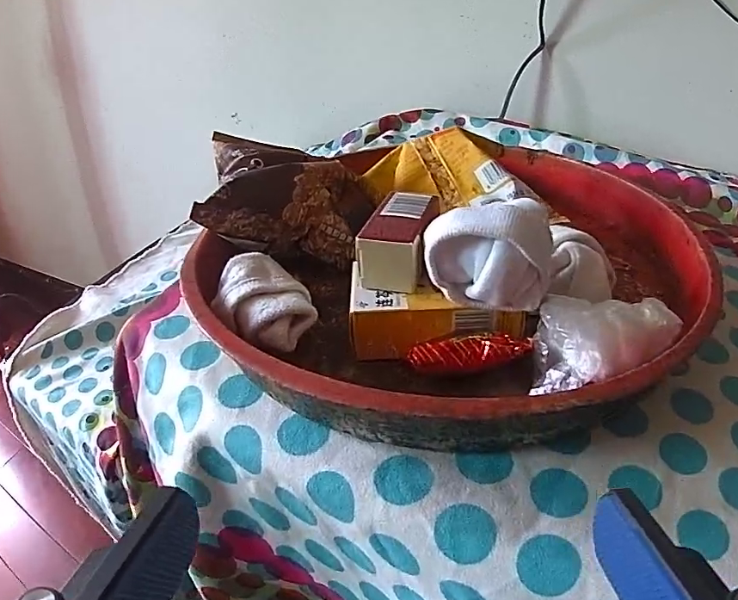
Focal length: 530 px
What's the distance between the surface at [510, 437] and the surface at [89, 586]? A rough figure will do.
About 0.18 meters.

Along the viewing direction, how far away is the surface at [642, 39]? A rough figure will do.
About 0.48 meters.

distance from camera to the surface at [83, 262]? A rough figure will do.
About 1.35 meters.

